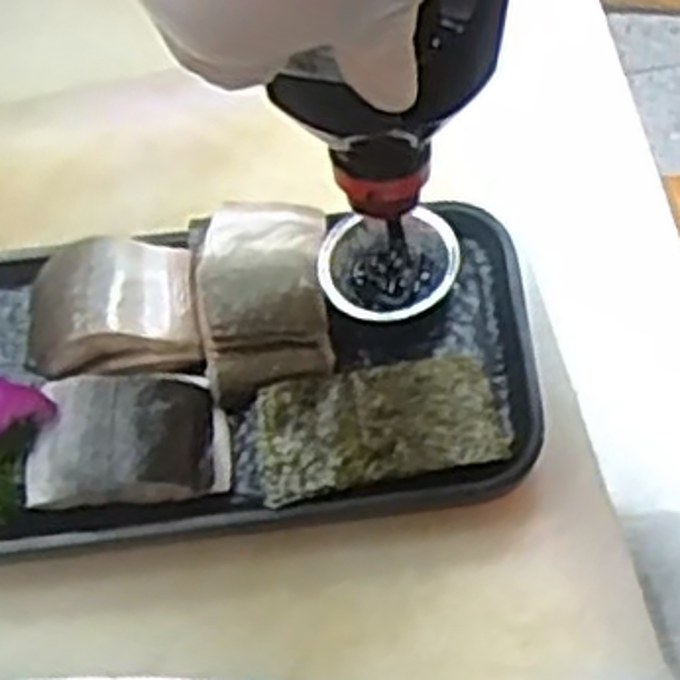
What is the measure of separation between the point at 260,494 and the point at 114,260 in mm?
112

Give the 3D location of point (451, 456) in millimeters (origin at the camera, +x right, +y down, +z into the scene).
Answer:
(41, 43, 436)

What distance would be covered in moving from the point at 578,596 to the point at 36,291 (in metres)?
0.244

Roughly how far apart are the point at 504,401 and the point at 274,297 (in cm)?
9.5

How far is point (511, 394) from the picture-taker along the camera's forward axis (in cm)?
45.5

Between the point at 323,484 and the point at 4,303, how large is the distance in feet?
0.518

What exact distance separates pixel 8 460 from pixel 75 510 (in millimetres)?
29

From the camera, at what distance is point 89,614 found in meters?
0.452

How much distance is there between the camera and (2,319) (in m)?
0.503

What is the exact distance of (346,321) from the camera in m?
0.476

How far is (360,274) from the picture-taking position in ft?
1.600

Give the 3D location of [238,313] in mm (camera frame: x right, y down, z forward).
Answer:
(-37, -9, 459)

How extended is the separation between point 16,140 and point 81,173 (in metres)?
0.043

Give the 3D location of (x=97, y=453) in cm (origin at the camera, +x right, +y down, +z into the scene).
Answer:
(-8.7, 4.2, 44.2)

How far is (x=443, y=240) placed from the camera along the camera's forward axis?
0.482m

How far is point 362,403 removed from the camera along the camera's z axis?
45.3 cm

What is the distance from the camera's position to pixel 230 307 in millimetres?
461

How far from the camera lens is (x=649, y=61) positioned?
1.712 metres
